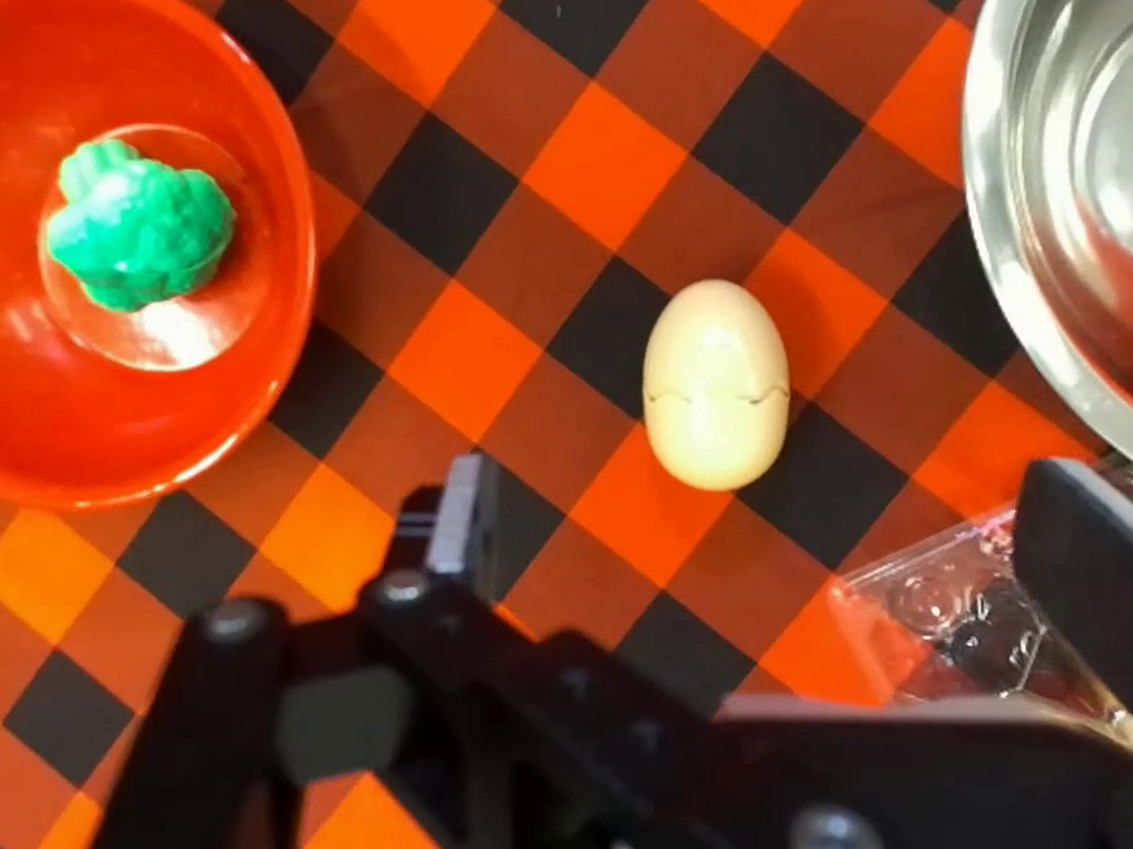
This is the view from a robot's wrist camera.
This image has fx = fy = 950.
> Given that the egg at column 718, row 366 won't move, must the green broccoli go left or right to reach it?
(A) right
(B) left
A
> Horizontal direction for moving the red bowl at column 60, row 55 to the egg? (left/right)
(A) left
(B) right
B
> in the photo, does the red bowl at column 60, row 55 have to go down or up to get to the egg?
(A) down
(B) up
A
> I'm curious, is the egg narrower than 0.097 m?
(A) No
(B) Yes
B
